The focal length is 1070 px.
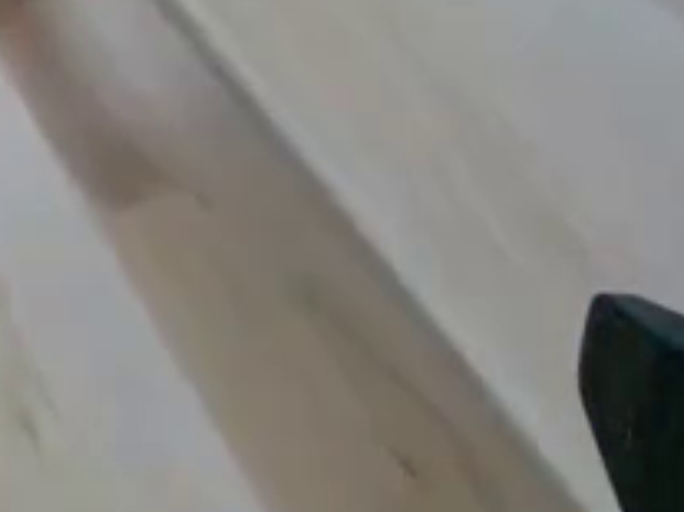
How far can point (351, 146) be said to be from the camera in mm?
230

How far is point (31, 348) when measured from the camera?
1.218 feet

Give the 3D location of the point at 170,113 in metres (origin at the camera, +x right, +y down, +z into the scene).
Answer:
(-0.070, -0.058, 0.431)

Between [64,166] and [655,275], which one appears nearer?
[655,275]

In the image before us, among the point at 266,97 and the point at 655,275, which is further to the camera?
the point at 266,97

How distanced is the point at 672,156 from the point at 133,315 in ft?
0.687

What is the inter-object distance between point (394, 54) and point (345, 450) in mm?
153

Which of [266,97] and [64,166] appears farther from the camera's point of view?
[64,166]

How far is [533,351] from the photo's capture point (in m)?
0.204

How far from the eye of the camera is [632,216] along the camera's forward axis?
220 millimetres

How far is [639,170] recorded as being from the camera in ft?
0.742

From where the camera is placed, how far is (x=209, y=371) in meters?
0.368

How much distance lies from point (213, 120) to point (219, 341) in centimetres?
10.1

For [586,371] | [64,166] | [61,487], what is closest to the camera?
[586,371]

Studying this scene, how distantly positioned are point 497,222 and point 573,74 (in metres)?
0.043

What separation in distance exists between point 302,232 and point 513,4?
0.164m

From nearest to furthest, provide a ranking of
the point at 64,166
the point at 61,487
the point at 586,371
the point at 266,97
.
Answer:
the point at 586,371 < the point at 266,97 < the point at 61,487 < the point at 64,166

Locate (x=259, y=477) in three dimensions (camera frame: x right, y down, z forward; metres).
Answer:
(-0.028, 0.070, 0.349)

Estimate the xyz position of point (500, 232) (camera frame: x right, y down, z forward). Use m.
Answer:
(0.029, -0.005, 0.218)

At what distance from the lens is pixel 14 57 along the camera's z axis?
449 millimetres

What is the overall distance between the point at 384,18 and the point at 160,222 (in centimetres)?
17.5

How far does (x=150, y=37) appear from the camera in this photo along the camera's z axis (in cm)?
45.5

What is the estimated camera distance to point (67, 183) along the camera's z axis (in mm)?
412
